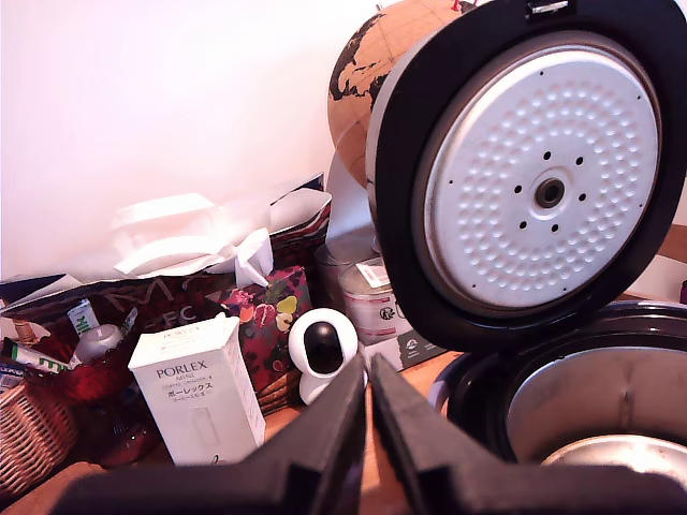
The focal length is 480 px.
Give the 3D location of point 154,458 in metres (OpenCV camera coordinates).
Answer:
(-0.207, 0.218, 0.523)

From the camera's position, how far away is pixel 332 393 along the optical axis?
4.20 inches

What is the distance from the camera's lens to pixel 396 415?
9.5 cm

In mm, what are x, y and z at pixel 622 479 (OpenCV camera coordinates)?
(31, 25, 55)

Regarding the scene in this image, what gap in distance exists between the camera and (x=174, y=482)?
0.187 feet

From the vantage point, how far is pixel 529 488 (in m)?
0.054

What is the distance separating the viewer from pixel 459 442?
0.085 meters

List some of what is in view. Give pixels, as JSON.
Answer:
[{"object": "globe", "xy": [376, 64]}, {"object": "white PORLEX box", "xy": [199, 392]}]

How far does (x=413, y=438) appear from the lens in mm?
87

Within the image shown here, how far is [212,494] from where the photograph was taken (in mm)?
55

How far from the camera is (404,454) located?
0.084 m
